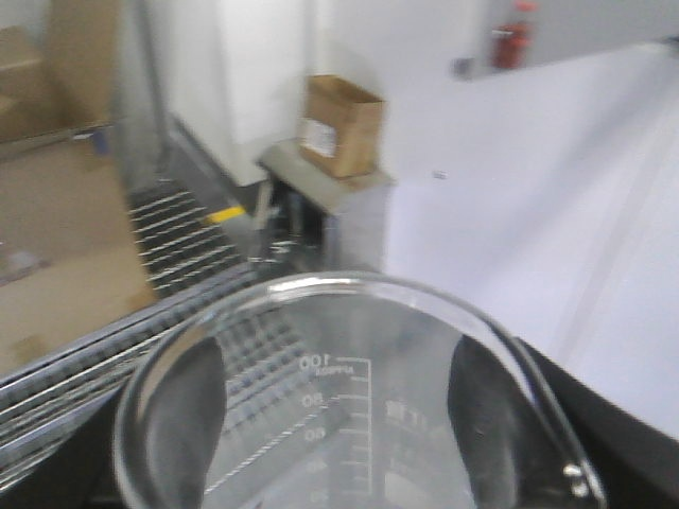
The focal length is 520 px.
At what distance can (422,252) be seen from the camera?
56.04 inches

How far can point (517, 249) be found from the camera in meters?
1.119

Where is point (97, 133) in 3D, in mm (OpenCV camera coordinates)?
(-424, -181, 931)

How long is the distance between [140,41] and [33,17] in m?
0.254

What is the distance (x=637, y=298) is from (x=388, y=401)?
0.960 m

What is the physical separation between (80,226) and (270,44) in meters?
0.845

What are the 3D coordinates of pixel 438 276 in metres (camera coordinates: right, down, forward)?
(0.268, 0.108, 1.392)

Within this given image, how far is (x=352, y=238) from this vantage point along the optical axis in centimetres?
145.0

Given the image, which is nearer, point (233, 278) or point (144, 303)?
point (144, 303)

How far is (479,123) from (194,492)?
3.560 feet

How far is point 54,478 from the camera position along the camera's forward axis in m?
0.073

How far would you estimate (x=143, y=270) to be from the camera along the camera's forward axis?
1168mm

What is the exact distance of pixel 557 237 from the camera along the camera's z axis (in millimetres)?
1019

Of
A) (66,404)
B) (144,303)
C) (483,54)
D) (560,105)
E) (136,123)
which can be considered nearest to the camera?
(483,54)

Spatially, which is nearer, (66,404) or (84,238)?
(84,238)

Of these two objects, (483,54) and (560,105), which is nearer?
(483,54)

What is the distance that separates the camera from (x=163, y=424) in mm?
91

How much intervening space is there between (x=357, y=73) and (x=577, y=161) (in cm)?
68.5

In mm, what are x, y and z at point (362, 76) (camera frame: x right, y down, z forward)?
(65, -423, 1396)

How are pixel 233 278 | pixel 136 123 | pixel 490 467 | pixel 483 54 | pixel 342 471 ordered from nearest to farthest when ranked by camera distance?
pixel 490 467 → pixel 342 471 → pixel 483 54 → pixel 233 278 → pixel 136 123

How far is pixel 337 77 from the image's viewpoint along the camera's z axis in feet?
4.807

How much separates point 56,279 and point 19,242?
0.377 ft

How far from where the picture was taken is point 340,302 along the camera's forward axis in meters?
0.104
